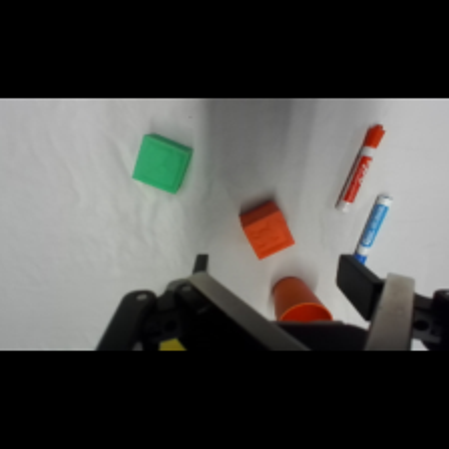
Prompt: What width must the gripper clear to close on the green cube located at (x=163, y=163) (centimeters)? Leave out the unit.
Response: 5.7

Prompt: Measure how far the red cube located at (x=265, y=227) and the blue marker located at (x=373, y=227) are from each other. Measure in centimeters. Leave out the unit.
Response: 18.2

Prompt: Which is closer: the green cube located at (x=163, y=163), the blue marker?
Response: green cube

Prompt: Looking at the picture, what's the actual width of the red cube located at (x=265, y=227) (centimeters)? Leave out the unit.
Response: 5.7

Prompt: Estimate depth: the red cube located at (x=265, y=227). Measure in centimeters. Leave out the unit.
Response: 33.4

